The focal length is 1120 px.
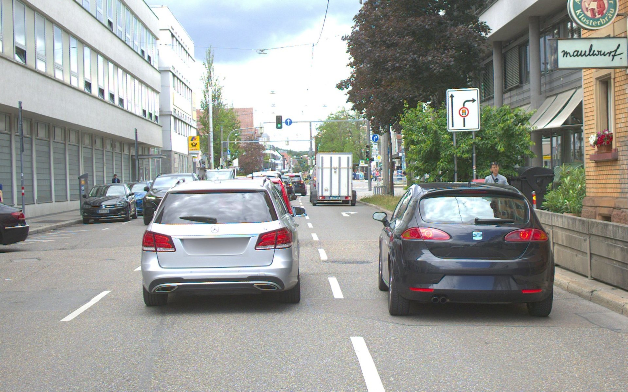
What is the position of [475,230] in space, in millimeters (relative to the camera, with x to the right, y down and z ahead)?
(1629, 383, 11190)

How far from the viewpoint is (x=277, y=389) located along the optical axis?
26.4 feet

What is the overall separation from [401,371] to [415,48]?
99.3ft

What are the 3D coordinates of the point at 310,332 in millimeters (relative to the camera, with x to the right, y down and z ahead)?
(-18, 1348, 10804)

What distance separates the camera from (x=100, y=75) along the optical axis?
54.8 meters

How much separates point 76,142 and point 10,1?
48.9 feet

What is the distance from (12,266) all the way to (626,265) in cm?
1244

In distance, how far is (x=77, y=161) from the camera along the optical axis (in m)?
52.1

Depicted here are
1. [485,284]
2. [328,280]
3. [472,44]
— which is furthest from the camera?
[472,44]

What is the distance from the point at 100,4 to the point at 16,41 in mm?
17089

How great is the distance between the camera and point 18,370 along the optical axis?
9192 millimetres

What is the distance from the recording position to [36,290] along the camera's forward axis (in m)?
16.2

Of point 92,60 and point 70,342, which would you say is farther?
point 92,60

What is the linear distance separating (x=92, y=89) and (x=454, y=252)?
4306 cm

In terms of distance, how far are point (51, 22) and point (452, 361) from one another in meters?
37.7

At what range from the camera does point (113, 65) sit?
2306 inches

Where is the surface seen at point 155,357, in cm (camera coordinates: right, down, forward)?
(-131, 138, 943)

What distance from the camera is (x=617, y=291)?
13.5m

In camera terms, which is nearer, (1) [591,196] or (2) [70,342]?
(2) [70,342]

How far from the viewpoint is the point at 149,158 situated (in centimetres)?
7645

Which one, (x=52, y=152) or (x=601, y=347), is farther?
(x=52, y=152)

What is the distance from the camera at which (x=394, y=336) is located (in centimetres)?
1069

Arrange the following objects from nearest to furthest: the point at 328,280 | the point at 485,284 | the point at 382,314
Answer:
the point at 485,284, the point at 382,314, the point at 328,280
